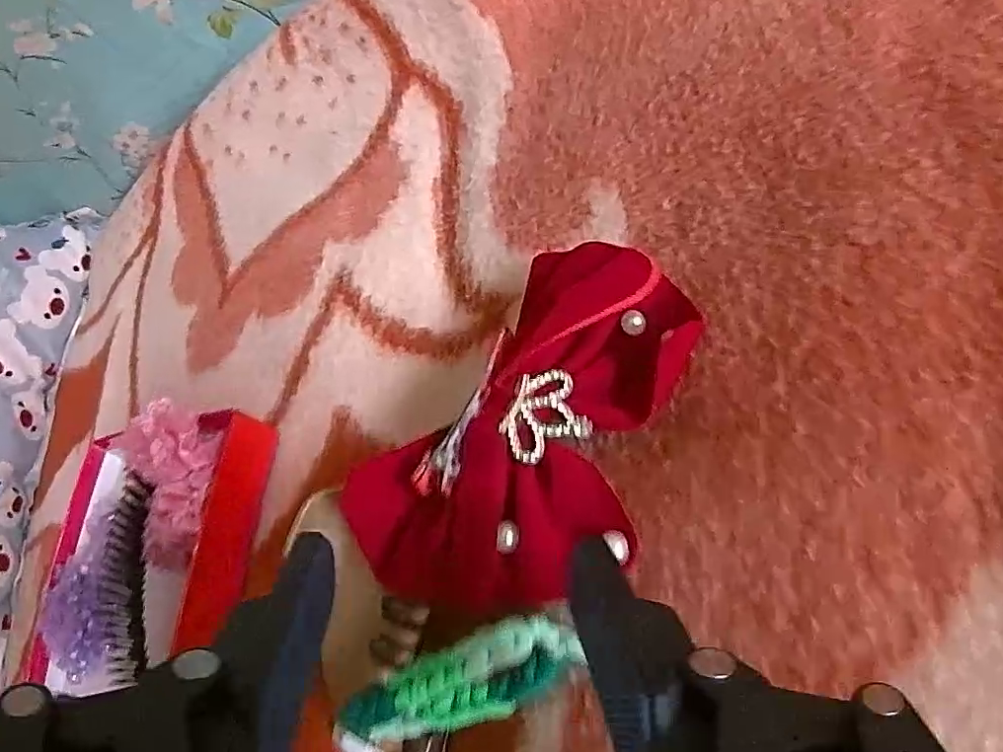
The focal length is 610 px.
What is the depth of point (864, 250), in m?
0.13
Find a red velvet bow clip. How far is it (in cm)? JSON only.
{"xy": [477, 513], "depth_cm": 16.3}
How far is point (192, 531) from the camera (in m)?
0.26
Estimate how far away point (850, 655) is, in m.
0.10
